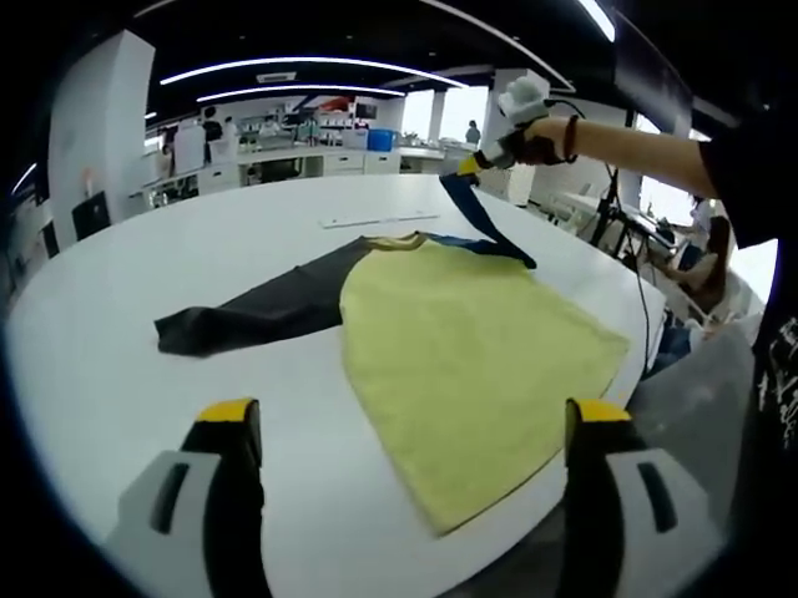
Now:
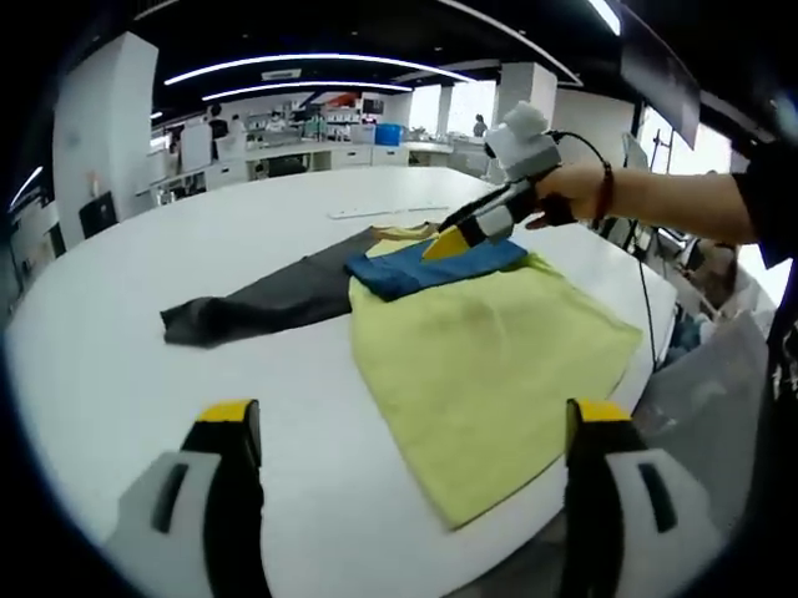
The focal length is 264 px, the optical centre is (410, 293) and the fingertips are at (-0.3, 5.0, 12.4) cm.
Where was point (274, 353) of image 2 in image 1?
[268, 363]
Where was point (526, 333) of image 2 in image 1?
[513, 343]
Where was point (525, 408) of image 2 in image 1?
[512, 416]
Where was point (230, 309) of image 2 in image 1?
[223, 319]
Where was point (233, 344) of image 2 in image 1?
[227, 354]
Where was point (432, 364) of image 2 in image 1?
[421, 374]
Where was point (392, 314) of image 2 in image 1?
[382, 325]
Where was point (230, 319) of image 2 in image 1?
[223, 329]
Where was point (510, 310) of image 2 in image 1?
[498, 321]
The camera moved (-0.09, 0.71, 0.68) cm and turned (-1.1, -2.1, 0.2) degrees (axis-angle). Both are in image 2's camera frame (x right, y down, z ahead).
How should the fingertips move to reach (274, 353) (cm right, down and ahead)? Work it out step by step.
Match in image 1: (268, 363)
Lens distortion: too large to triangulate
Estimated depth ≈ 23.0 cm
Right of the camera ≈ -13.3 cm
Down from the camera ≈ 5.8 cm
From the fingertips = (right, down, depth) - fingertips = (-13.3, 5.8, 23.0) - (-0.3, 5.0, 12.4) = (-13.0, 0.8, 10.6) cm
Between the fingers? no
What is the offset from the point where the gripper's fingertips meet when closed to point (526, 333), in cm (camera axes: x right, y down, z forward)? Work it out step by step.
Match in image 1: (513, 343)
Lens distortion: small
Corrected for the turn = (513, 343) rotated by (1.1, 2.1, -0.2) degrees = (524, 338)
Disparity in y = 338 - 333 = 5 px, too small to triangulate
Estimated depth ≈ 28.3 cm
Right of the camera ≈ 13.5 cm
Down from the camera ≈ 4.6 cm
From the fingertips = (right, down, depth) - fingertips = (13.5, 4.6, 28.3) - (-0.3, 5.0, 12.4) = (13.8, -0.4, 15.9) cm
Between the fingers? no
